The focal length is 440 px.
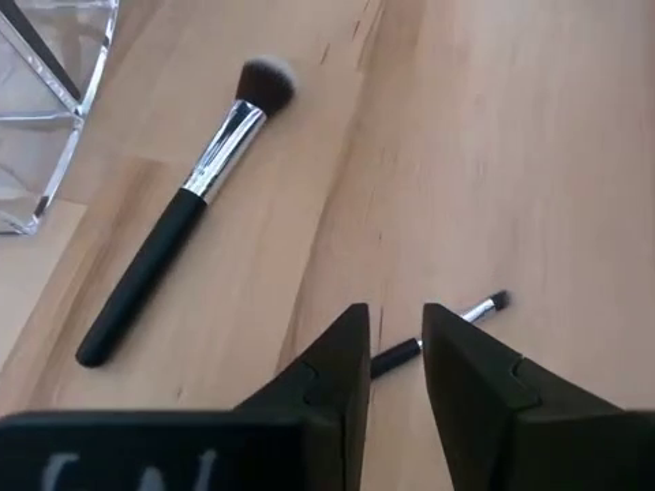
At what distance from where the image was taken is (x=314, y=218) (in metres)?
0.170

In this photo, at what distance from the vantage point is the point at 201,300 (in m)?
0.160

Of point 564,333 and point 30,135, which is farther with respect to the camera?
point 30,135

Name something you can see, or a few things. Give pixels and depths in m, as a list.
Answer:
- thick brush (183, 210): 0.166 m
- small thin brush (483, 310): 0.150 m

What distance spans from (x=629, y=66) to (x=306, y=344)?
188 millimetres

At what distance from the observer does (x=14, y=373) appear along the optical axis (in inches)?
6.04

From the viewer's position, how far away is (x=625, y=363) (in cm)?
13.9

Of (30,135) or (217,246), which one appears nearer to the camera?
(217,246)

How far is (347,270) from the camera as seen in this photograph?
16.0 cm

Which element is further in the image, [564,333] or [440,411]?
[564,333]

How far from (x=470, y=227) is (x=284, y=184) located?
74 millimetres

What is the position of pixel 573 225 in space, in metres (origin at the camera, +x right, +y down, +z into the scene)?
(0.093, -0.008, 0.161)

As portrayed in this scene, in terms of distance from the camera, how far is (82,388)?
0.150 meters

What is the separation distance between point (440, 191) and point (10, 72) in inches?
7.93

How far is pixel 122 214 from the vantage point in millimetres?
177

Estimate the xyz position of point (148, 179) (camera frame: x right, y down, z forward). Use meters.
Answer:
(-0.072, -0.027, 0.183)

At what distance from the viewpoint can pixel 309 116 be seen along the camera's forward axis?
191 millimetres

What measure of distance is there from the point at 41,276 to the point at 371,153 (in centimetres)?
13.3
